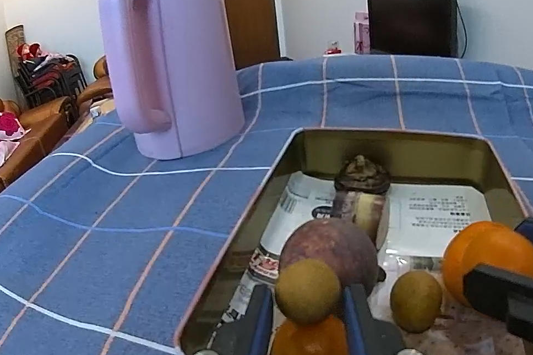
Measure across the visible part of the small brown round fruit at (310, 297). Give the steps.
Actual size ≈ 2.3 cm
Endpoints: (293, 263), (322, 321)
Size in the image = √((322 - 293)² + (321 - 263)²) = 65 px
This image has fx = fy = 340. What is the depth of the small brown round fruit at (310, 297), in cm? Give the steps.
Distance from the camera = focal length × actual size / size in the image = 340 × 2.3 / 65 = 12.0 cm
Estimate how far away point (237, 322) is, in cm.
9.7
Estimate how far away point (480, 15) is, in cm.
127.0
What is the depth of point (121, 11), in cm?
20.7
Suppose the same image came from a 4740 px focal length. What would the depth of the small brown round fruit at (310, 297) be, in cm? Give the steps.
Distance from the camera = focal length × actual size / size in the image = 4740 × 2.3 / 65 = 167.7 cm
